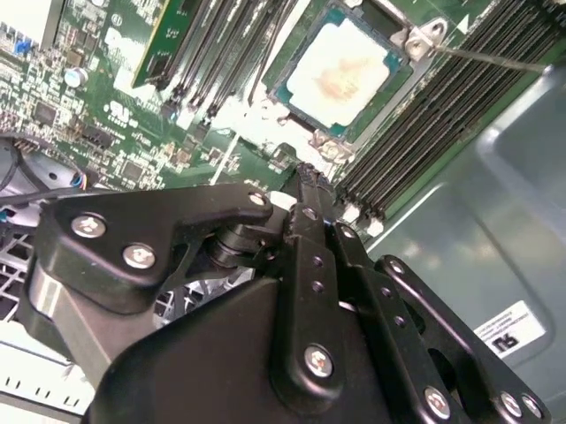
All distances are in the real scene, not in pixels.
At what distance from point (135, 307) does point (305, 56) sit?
0.152 m

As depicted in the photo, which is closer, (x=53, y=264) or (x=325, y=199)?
(x=53, y=264)

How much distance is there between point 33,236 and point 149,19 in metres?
0.176

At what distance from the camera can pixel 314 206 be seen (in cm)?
14.0

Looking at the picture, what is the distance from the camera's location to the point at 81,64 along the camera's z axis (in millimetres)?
189

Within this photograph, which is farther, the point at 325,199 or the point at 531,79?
the point at 531,79

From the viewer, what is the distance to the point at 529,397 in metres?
0.084

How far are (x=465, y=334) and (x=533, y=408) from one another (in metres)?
0.022

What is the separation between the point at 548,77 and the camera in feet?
0.608

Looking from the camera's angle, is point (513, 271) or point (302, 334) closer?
point (302, 334)

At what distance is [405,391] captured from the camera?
0.066m

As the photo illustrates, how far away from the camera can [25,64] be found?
19.2 centimetres

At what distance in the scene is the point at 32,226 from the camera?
9.90 inches

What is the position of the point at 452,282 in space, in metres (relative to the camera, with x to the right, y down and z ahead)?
(0.086, 0.036, 0.176)

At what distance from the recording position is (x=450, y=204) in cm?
20.3

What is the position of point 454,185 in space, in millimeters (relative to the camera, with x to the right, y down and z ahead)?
(103, -15, 208)

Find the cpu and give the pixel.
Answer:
(340,71)

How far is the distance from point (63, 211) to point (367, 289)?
0.073m
